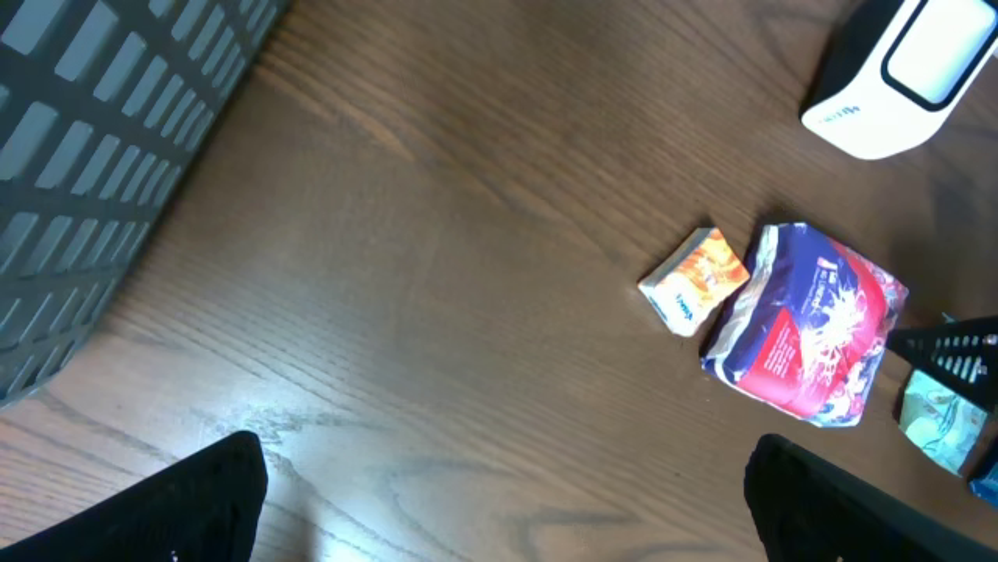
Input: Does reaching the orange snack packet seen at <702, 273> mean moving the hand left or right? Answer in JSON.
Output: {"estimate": "right"}
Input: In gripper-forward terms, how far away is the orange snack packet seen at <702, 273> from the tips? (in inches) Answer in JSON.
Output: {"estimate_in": 10.9}
